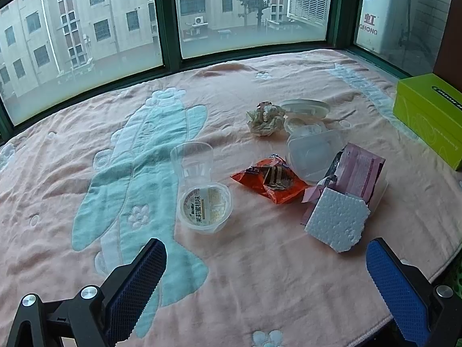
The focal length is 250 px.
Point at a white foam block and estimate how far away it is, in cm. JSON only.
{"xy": [336, 221], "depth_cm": 26.6}
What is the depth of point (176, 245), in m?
0.279
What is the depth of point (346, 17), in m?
0.754
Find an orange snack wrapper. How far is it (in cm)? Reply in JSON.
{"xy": [269, 178], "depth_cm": 32.2}
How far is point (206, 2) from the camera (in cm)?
57.8
